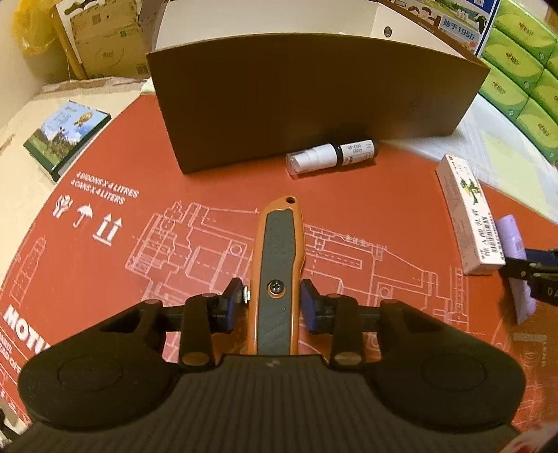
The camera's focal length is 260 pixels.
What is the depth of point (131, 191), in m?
0.21
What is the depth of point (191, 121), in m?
0.17
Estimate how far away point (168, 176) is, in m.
0.22
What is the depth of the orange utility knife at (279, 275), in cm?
14.9
